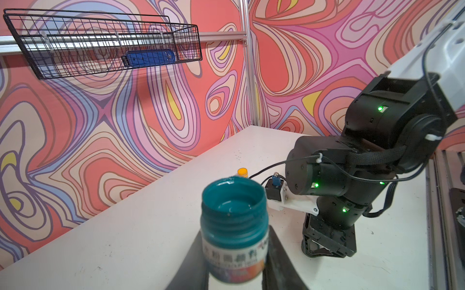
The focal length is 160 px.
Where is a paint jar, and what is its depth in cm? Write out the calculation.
Position in the image: (239, 268)
Edges: (201, 229), (268, 229)
Apparent size = 268 − 201 = 67 px
Actual size ≈ 2.9 cm
Distance from the camera = focal length × actual size ÷ apparent size = 160 × 2.9 ÷ 67 = 6.9 cm
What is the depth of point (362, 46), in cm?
55.2
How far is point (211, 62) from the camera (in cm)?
74.7
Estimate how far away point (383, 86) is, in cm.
20.4
